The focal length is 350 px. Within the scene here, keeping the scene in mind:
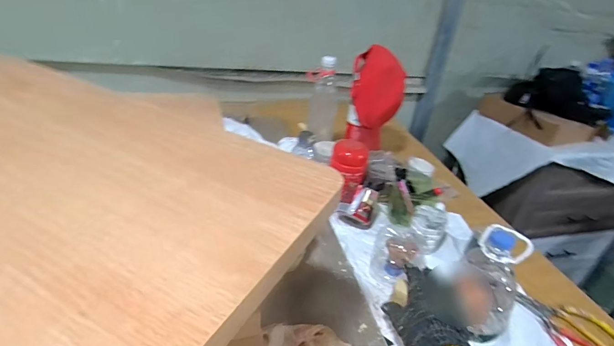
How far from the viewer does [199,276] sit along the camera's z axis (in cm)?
20.9

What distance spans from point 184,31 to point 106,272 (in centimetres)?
111.9

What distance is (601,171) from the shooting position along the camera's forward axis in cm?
119.4

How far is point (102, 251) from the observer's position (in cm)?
21.8

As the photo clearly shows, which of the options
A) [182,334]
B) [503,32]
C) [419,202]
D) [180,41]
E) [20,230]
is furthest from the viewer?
[503,32]

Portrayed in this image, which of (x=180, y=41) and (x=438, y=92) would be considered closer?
(x=180, y=41)

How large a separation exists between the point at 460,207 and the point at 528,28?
3.085ft

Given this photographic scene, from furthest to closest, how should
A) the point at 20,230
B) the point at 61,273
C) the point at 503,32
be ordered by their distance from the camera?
the point at 503,32
the point at 20,230
the point at 61,273

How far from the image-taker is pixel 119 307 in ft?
0.608

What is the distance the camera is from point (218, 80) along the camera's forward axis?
4.075 feet

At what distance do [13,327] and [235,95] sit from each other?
1.148 meters

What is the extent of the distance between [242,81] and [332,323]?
97.4 centimetres

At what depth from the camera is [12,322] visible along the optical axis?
0.568 feet

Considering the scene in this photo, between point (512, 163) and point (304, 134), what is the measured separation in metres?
0.883

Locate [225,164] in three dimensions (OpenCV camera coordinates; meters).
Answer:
(-0.076, -0.008, 0.321)

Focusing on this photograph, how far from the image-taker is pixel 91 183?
27.5cm

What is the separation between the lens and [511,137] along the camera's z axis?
119.6 centimetres

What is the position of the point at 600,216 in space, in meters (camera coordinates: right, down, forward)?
(1.154, 0.171, 1.359)

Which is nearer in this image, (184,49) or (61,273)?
(61,273)

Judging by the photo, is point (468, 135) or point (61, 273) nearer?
point (61, 273)

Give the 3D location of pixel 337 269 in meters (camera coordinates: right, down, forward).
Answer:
(0.054, 0.172, 0.622)

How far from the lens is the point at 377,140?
0.952m

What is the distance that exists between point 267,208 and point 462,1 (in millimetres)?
1304
